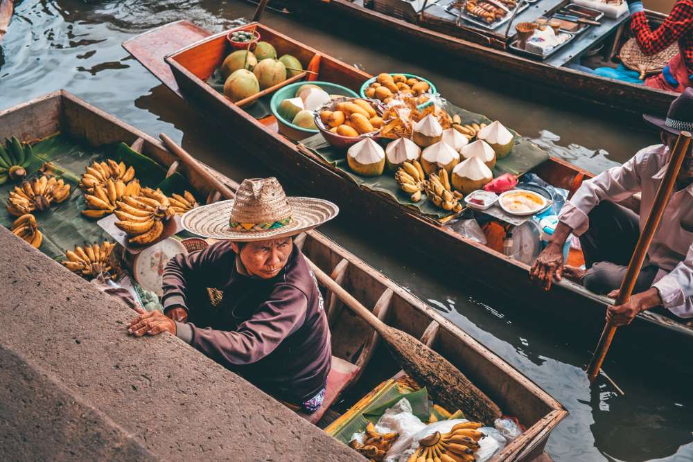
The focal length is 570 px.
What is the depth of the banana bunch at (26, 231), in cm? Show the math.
Opposite edges: (12, 222), (42, 241)
Physical span: about 28.0 cm
Span in pixels = sqrt((42 - 12)^2 + (241 - 222)^2) = 36 px
Depth = focal length * physical span / span in pixels = 570 * 28.0 / 36 = 443.3 cm
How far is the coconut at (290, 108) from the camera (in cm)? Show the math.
Opposite edges: (299, 97), (281, 117)
Physical span: about 27.9 cm
Span in pixels = sqrt((299 - 281)^2 + (117 - 97)^2) = 27 px
Depth = focal length * physical span / span in pixels = 570 * 27.9 / 27 = 589.0 cm
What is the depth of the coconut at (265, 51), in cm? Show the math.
Opposite edges: (253, 51), (276, 51)
Physical span: about 27.7 cm
Span in pixels = 276 - 253 = 23 px
Depth = focal length * physical span / span in pixels = 570 * 27.7 / 23 = 686.5 cm
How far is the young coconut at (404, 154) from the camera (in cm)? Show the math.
Opposite edges: (387, 164), (421, 148)
Physical span: about 32.8 cm
Span in pixels = sqrt((421 - 387)^2 + (164 - 148)^2) = 38 px
Depth = focal length * physical span / span in pixels = 570 * 32.8 / 38 = 492.0 cm
